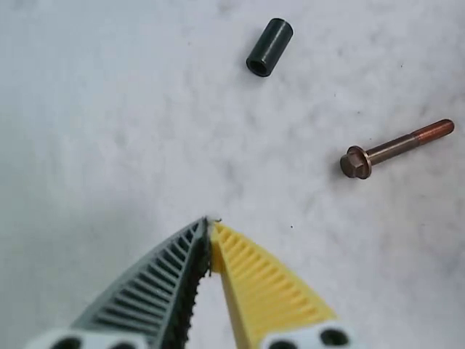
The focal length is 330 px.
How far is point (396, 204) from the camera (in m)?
0.18
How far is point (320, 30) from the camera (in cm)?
20.6
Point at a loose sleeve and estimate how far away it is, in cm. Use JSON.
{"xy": [269, 47], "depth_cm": 19.0}
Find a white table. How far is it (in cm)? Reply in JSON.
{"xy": [109, 109], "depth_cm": 19.4}
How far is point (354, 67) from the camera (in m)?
0.20
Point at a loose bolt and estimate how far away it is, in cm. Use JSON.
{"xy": [395, 149], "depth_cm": 17.8}
